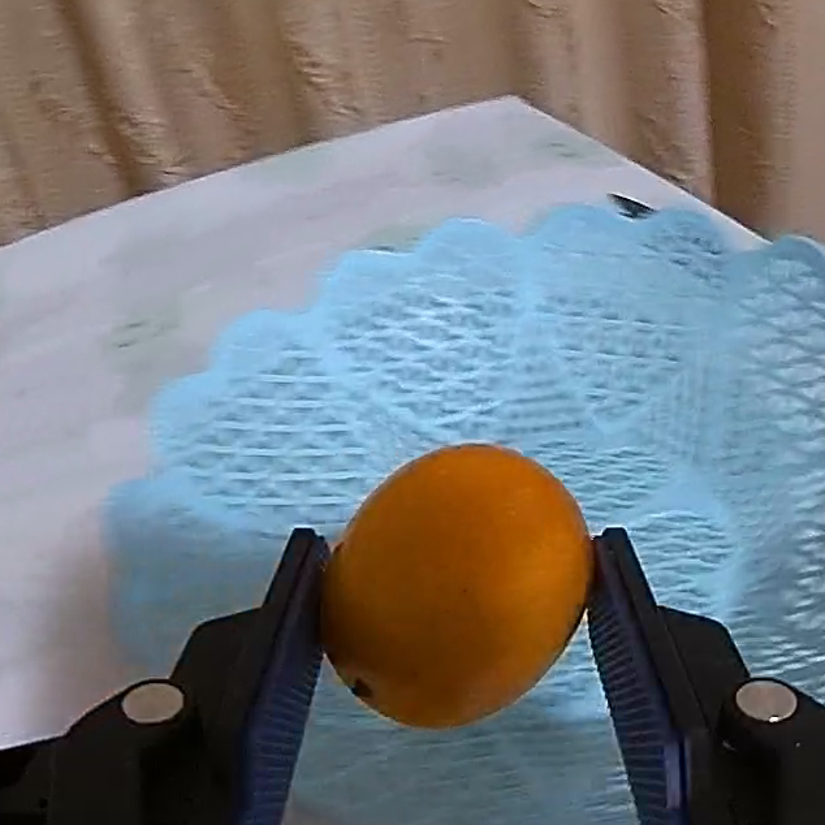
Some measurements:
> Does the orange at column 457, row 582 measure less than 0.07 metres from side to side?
yes
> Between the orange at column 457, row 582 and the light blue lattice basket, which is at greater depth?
the light blue lattice basket
